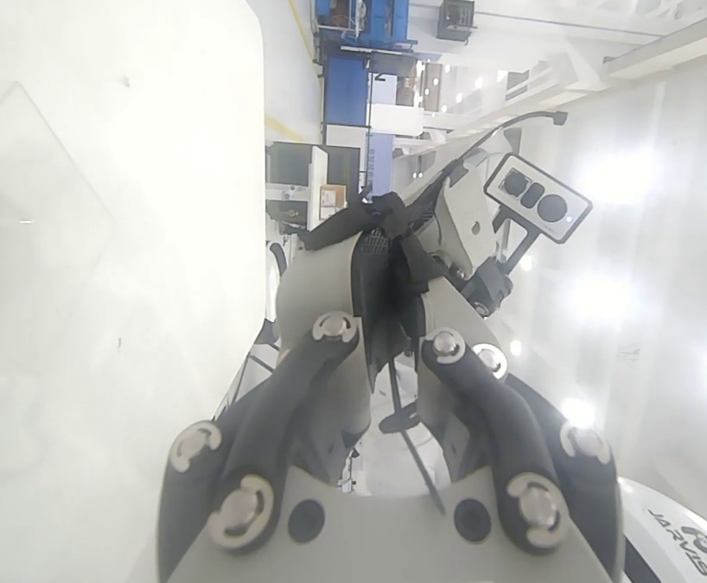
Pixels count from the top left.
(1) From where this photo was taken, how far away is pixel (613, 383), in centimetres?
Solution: roughly 440.8 cm
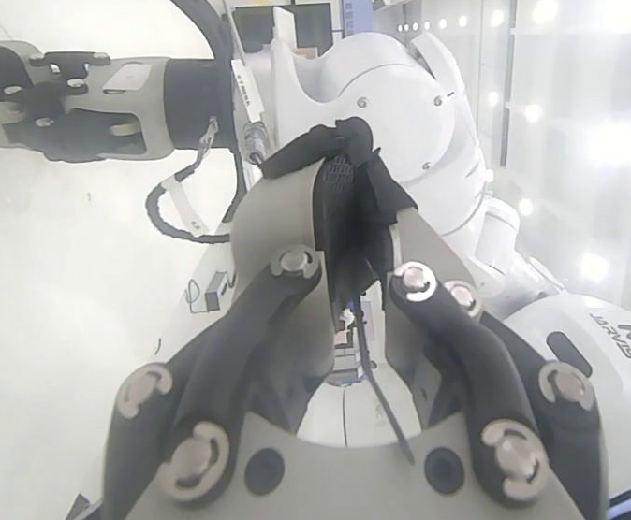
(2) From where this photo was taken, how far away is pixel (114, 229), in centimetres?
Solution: roughly 46.4 cm
